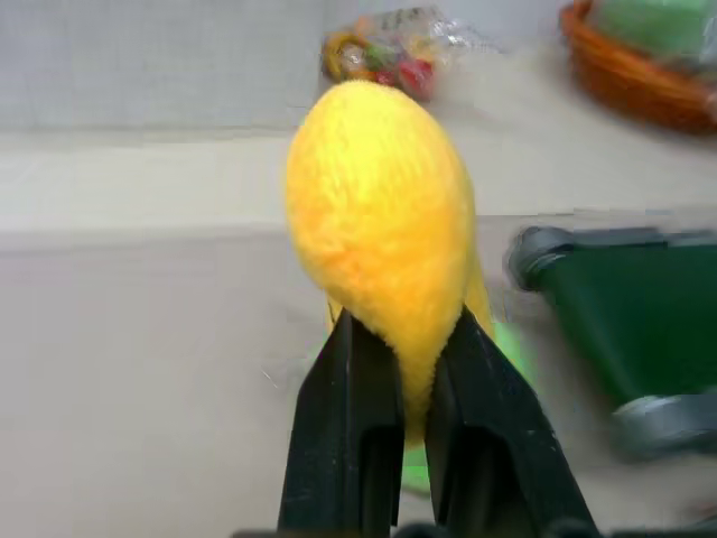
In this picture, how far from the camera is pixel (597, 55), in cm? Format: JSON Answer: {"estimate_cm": 46.7}
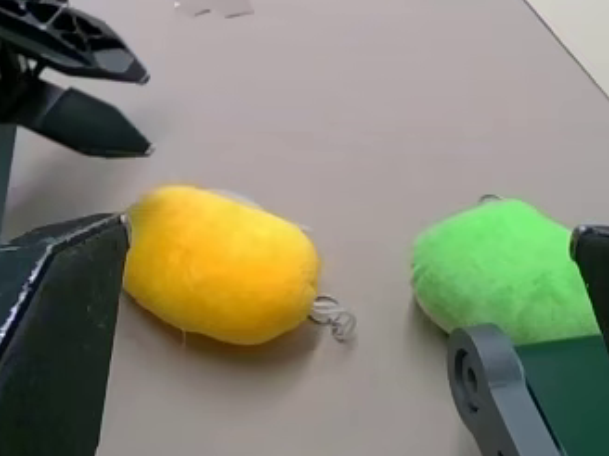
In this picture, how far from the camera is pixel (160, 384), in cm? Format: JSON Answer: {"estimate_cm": 30.5}
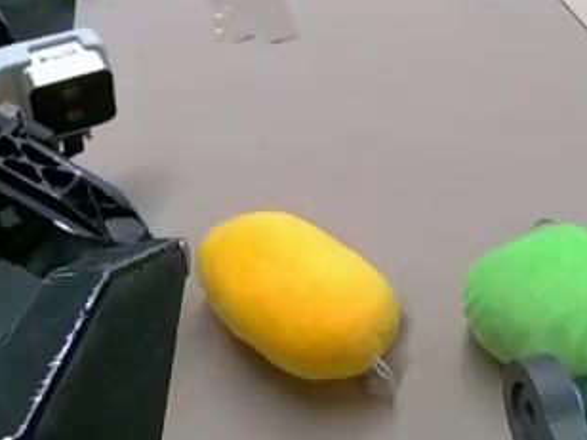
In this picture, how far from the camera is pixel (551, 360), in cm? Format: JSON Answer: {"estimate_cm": 25.0}
